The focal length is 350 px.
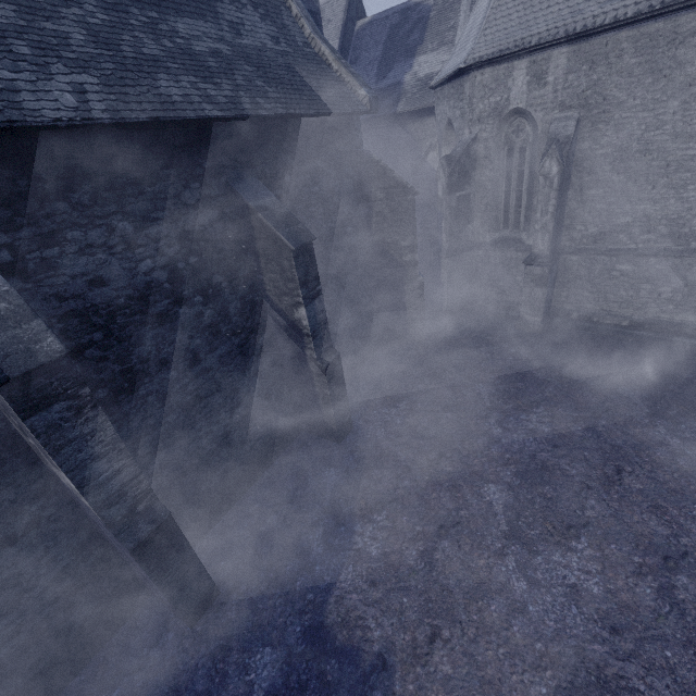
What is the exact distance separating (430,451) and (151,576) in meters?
5.54

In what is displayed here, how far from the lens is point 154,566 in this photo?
4770mm

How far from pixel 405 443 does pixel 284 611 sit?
13.3 feet

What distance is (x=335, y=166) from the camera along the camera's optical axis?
342 inches

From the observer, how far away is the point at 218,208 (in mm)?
6094

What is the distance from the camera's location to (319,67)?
8.20 m

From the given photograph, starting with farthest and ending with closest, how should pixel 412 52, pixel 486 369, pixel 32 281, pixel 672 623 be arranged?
pixel 412 52
pixel 486 369
pixel 672 623
pixel 32 281

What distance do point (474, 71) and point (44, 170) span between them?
11.4 metres

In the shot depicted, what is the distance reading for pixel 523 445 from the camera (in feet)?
24.9

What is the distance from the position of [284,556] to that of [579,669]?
14.8 ft

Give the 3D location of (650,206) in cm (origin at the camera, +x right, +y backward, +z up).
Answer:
(799, -918, 374)

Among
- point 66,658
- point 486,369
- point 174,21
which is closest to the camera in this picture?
point 66,658

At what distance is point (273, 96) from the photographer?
6.43m

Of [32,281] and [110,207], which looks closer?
[32,281]

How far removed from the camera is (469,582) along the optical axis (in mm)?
5477

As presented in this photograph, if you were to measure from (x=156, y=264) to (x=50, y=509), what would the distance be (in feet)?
12.0

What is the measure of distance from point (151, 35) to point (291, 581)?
9002 mm

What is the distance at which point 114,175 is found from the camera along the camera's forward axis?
4.71 metres

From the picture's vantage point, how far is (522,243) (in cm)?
1166

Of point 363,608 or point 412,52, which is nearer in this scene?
point 363,608

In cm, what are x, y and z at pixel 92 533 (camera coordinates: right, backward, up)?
(-376, -513, -273)

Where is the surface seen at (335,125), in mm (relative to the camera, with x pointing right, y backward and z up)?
(-304, -8453, 5402)
